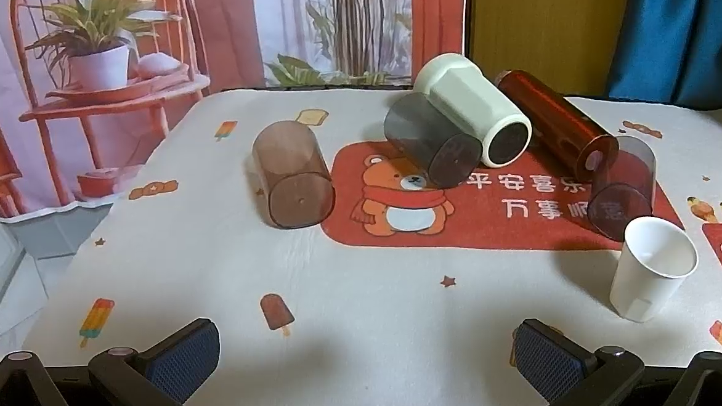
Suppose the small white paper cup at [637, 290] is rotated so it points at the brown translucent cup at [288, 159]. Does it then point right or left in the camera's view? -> left
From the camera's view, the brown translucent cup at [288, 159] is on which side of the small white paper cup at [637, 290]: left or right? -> left
